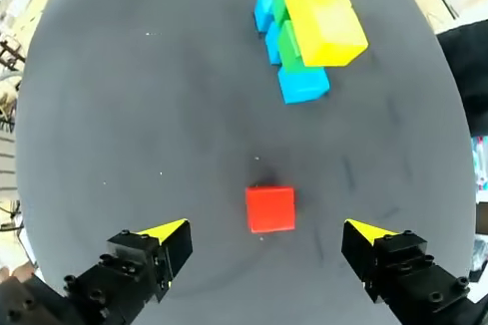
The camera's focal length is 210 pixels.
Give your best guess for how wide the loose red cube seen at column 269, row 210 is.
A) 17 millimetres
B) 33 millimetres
B
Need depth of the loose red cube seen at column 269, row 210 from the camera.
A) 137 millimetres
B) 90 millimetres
A
